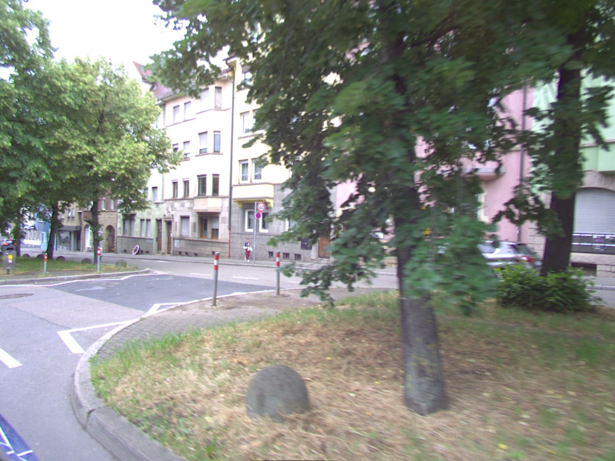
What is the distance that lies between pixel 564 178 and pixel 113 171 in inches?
629

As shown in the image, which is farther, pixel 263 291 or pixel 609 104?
pixel 263 291

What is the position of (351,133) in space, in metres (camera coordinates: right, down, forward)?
(0.27, -0.60, 2.44)

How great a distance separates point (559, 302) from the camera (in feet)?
20.1

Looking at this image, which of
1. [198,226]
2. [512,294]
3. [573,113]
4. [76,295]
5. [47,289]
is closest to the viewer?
[573,113]

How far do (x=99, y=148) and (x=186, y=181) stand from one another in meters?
14.8

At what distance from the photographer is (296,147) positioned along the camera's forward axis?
435 cm

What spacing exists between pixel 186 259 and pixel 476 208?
3100cm

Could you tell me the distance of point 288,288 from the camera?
450 inches

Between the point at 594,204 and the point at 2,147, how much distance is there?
21778mm

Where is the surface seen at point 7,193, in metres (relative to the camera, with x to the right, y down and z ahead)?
(-11.94, -1.44, 14.94)

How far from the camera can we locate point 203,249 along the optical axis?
1189 inches

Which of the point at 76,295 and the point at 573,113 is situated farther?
the point at 76,295

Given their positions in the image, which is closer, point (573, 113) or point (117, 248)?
point (573, 113)

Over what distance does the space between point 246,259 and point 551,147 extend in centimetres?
2199

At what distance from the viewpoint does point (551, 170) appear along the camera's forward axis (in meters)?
3.68

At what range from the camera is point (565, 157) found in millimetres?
3591

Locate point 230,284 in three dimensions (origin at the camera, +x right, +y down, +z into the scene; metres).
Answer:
(-2.57, 1.74, 12.71)

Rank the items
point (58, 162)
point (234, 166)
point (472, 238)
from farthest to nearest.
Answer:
1. point (234, 166)
2. point (58, 162)
3. point (472, 238)

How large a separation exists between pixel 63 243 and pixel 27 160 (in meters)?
43.9

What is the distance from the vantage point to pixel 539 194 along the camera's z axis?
11.3 ft

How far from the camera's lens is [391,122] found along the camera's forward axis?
279 cm

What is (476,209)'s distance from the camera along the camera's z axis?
303 centimetres
